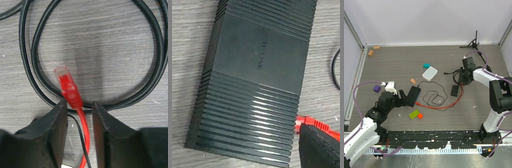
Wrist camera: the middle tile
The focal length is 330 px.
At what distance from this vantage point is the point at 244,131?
0.20 metres

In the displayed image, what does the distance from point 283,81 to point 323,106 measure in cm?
5.8

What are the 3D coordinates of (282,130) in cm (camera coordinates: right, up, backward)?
(1.7, -3.0, -21.6)

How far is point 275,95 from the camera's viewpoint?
216mm

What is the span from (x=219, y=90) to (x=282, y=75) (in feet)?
0.15

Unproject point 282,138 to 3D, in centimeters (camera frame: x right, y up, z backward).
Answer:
(1.6, -3.5, -21.5)

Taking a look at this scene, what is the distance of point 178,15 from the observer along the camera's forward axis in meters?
0.23

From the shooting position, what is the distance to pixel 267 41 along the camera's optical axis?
0.22m

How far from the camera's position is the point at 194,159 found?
217 mm

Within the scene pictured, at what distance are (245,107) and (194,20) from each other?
0.243 feet

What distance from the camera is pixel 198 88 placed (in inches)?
8.82

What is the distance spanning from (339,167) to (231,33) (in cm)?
13.2

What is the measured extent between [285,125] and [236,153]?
0.128ft

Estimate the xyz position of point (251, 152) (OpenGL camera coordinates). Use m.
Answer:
(-0.003, -0.043, -0.205)

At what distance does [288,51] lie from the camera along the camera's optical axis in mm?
224

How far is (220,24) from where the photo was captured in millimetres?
213

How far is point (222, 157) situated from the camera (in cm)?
22.5

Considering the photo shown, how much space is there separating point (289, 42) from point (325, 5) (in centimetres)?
7.1
